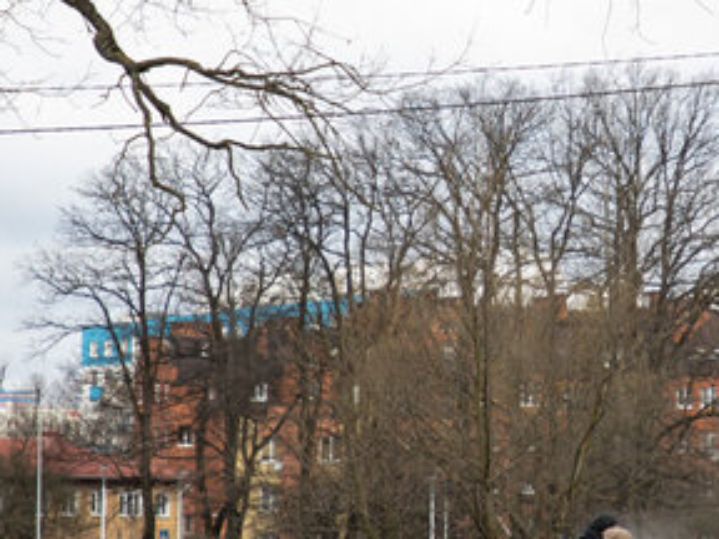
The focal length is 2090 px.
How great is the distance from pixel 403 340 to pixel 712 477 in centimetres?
2903

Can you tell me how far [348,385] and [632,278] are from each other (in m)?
8.58

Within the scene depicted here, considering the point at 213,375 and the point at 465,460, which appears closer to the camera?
the point at 465,460

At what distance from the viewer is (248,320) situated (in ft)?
208

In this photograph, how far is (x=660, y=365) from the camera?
50661 millimetres

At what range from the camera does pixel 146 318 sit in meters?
64.2

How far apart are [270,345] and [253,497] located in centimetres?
1084

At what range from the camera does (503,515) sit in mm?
26749

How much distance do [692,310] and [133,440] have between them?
20449mm

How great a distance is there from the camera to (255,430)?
6606cm

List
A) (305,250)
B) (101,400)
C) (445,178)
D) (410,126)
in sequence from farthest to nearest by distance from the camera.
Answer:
(101,400) → (305,250) → (410,126) → (445,178)

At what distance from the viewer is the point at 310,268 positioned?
6168cm

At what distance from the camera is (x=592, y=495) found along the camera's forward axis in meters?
46.1

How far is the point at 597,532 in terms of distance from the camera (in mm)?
17881

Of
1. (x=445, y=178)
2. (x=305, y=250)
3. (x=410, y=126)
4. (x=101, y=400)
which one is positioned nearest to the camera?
(x=445, y=178)

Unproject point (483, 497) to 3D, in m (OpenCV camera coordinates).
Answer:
(1.50, 2.78, 25.48)

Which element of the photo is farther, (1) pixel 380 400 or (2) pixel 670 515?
(2) pixel 670 515

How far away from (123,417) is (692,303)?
25.9 metres

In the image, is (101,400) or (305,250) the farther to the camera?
(101,400)

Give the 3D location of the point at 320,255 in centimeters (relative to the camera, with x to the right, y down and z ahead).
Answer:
(-108, -39, 6013)

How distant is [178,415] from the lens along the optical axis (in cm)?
7794

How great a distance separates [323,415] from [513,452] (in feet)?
27.3

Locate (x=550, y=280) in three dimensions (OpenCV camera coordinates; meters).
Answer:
(3.01, 0.18, 33.00)
